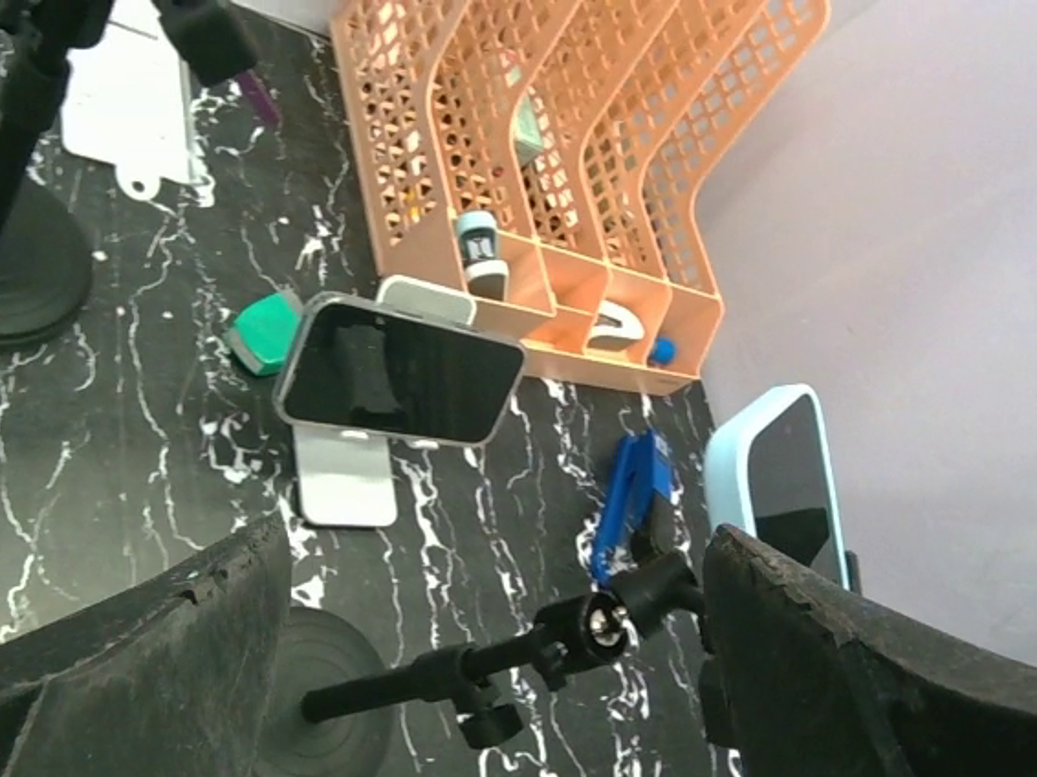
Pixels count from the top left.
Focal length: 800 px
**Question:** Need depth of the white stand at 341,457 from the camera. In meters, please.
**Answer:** 0.505 meters from the camera.

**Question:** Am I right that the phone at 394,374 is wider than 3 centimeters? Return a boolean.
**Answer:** true

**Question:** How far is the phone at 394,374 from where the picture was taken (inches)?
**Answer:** 17.5 inches from the camera.

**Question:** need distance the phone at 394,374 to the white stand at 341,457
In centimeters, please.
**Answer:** It's about 8.7 centimeters.

